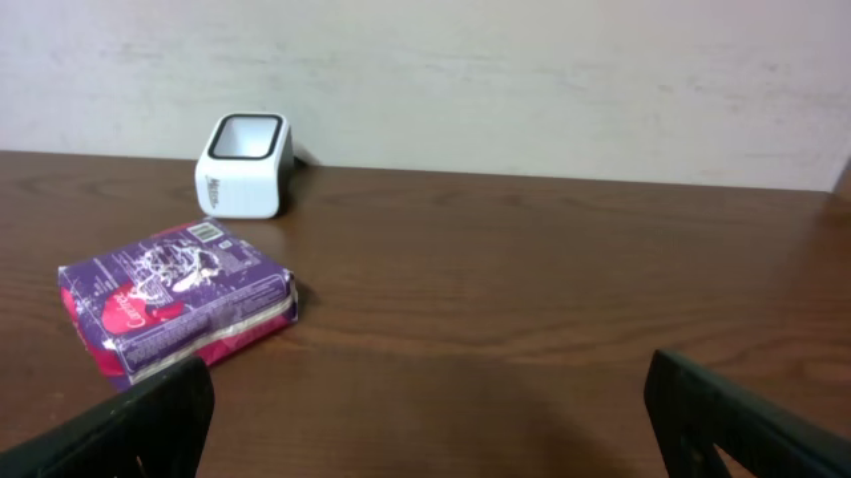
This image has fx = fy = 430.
[request] What's the sideways correction so the jaws line up with the purple packet?
(a) right by 6.2 in
(b) left by 6.2 in
[reply] b
[request] How far apart are the fingertips and the printed barcode at (205, 231)?
(a) 12.4 in
(b) 27.3 in
(c) 8.4 in
(d) 18.4 in
[reply] a
[request] What is the depth gap between the gripper fingertips and the purple packet, along the approach direction only?
(a) 4.7 in
(b) 3.3 in
(c) 6.6 in
(d) 9.3 in
[reply] c
